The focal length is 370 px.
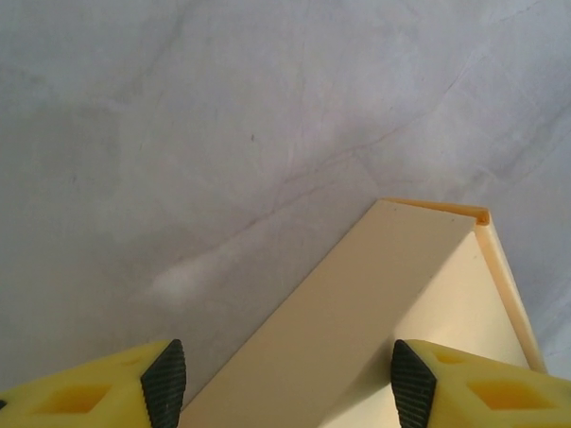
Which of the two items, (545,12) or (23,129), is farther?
(545,12)

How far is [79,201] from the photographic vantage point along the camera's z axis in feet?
0.292

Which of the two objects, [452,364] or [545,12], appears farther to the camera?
[545,12]

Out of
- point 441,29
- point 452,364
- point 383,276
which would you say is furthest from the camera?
point 441,29

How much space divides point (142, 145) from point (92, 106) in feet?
0.047

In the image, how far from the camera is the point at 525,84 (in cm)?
18.0

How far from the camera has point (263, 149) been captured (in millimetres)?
112

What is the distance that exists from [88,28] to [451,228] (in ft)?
0.354

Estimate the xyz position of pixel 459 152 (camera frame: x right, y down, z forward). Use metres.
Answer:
(0.076, -0.027, 0.161)

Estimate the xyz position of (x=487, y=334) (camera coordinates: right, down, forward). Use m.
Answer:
(0.066, 0.040, 0.120)

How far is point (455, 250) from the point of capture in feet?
0.336

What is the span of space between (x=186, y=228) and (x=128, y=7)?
0.056 m

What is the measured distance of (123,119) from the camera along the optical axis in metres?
0.091

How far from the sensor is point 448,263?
101 millimetres

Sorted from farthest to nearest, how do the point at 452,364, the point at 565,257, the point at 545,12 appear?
the point at 565,257 → the point at 545,12 → the point at 452,364

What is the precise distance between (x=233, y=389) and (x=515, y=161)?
17.1cm

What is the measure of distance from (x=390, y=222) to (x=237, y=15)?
3.09 inches

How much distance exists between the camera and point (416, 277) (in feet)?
0.335

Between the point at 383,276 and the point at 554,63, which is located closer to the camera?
the point at 383,276

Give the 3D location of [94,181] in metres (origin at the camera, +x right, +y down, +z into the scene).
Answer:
(-0.047, -0.008, 0.090)

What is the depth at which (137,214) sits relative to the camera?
0.096 m

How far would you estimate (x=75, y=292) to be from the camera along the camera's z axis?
0.091 meters
